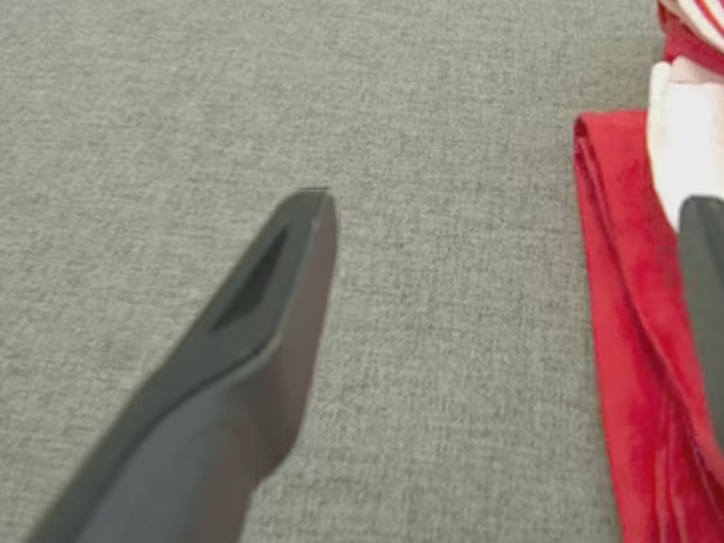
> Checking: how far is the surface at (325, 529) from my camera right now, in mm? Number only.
160
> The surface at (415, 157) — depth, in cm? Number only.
21.3
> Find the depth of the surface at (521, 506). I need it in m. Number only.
0.158
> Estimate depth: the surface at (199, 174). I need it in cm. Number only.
21.7
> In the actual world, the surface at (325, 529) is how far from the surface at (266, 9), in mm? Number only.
163
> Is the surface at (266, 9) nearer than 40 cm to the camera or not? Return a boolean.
true
